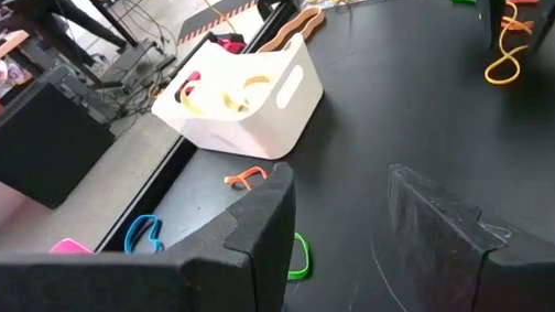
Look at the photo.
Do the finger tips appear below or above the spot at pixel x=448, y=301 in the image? above
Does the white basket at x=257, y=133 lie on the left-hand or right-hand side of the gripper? left
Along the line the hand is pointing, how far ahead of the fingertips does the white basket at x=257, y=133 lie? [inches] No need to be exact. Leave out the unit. 10
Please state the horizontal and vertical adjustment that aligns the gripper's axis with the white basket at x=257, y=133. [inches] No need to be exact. 3 to the left, then 4 down
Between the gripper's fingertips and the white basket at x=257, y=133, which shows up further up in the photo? the white basket at x=257, y=133
